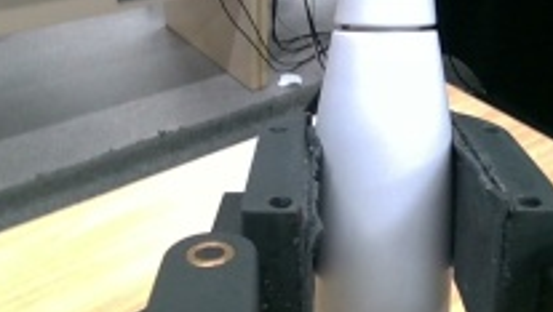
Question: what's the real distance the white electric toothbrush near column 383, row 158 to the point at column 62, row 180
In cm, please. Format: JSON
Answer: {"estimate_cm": 142}

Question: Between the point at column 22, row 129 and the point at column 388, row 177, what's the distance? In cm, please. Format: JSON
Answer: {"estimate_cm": 161}

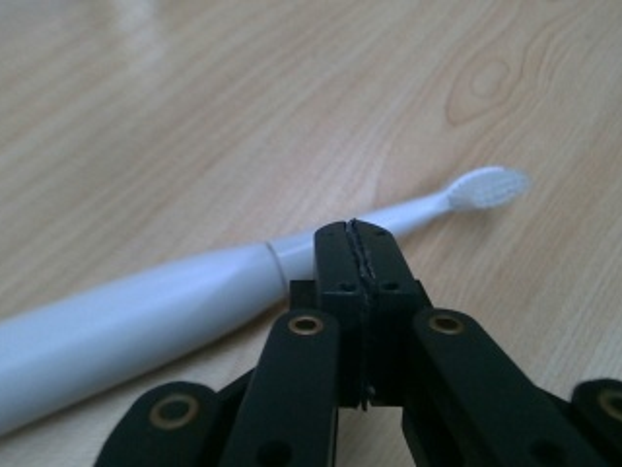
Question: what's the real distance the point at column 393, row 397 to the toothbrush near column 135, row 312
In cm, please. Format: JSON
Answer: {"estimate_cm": 7}

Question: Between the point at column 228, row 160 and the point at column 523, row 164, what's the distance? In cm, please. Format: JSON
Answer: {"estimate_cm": 11}

